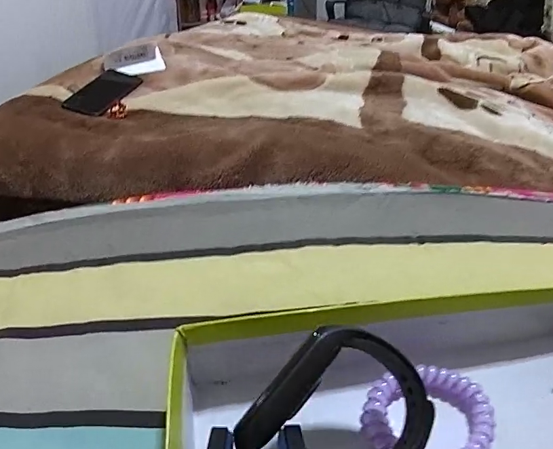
**Question:** What is the depth value of the spot at (242,336)?
A. 7.4 cm B. 14.9 cm
**Answer:** B

**Question:** What is the depth value of the spot at (127,46)?
A. 52.3 cm B. 78.5 cm
**Answer:** B

**Question:** What is the depth value of the spot at (352,36)?
A. 203.4 cm B. 120.6 cm C. 342.8 cm
**Answer:** B

**Question:** What is the depth value of the spot at (205,72)?
A. 146.7 cm B. 39.7 cm C. 76.3 cm
**Answer:** C

